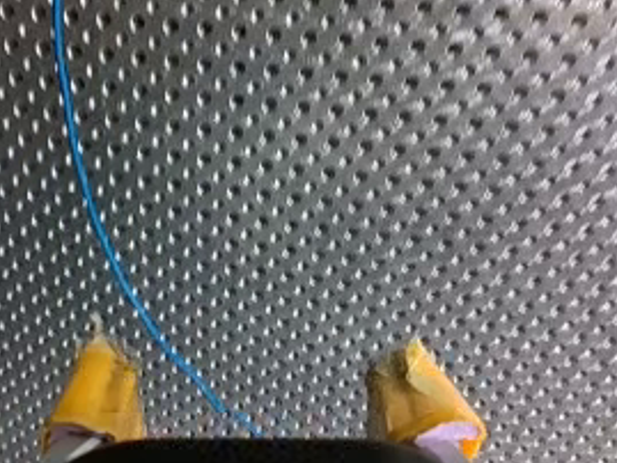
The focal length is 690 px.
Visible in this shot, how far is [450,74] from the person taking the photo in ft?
1.317

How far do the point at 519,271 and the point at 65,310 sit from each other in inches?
12.90

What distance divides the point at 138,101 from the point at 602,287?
318mm

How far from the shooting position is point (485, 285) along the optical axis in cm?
47.2

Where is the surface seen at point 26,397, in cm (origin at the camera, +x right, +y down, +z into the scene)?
(-24.0, 14.1, 56.5)

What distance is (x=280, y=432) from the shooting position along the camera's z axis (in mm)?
556

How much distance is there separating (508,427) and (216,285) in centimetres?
24.4

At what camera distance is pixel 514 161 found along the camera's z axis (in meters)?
0.424

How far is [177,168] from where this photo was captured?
445 mm

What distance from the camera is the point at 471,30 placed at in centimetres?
38.9

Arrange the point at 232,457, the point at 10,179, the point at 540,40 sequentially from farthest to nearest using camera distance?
the point at 10,179, the point at 540,40, the point at 232,457

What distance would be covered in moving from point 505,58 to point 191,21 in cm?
17.6

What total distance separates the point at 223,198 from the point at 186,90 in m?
0.074

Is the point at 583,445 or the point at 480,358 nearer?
the point at 480,358

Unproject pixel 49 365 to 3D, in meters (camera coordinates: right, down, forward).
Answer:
(-0.211, 0.109, 0.543)

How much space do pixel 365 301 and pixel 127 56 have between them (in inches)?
8.87

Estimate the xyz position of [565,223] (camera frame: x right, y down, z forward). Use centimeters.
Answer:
(15.6, -0.4, 44.2)

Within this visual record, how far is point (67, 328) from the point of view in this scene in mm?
522

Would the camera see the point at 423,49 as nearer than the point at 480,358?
Yes

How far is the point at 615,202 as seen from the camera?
432 mm

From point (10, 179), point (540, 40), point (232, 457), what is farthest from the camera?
point (10, 179)

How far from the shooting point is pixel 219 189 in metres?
0.450
